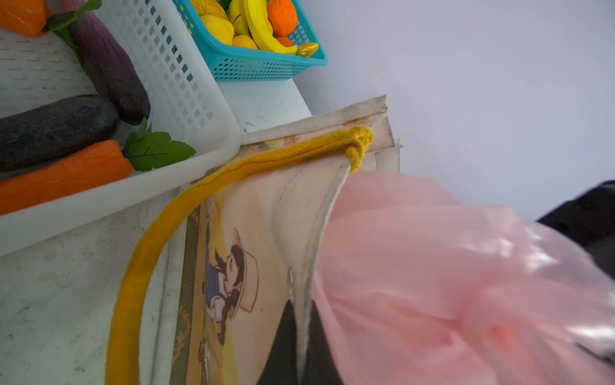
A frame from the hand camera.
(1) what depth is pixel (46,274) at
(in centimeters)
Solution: 17.5 centimeters or so.
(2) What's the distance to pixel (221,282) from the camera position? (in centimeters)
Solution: Roughly 14.7 centimeters.
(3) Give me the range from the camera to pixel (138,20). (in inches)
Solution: Around 9.2 inches.
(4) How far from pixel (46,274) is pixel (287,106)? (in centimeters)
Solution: It comes to 45.9 centimeters.
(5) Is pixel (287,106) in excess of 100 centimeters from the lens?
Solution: No
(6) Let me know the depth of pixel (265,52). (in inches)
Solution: Pixel (265,52) sits about 12.9 inches away.
